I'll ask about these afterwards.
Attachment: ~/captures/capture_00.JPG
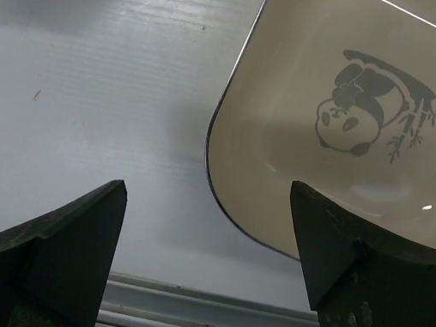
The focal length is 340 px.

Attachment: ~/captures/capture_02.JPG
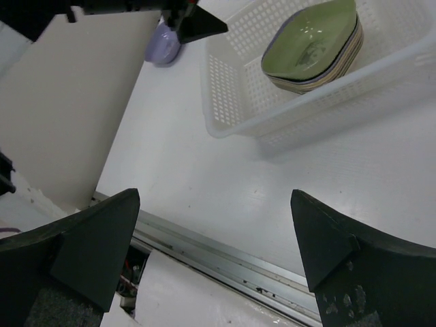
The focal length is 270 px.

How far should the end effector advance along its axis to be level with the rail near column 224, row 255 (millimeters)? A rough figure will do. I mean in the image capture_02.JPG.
~101 millimeters

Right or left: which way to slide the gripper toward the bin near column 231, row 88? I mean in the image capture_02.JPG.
right

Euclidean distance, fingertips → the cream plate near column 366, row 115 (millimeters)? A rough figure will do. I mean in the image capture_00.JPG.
~89 millimeters

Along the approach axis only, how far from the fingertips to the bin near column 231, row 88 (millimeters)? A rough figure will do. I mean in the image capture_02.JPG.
~387 millimeters

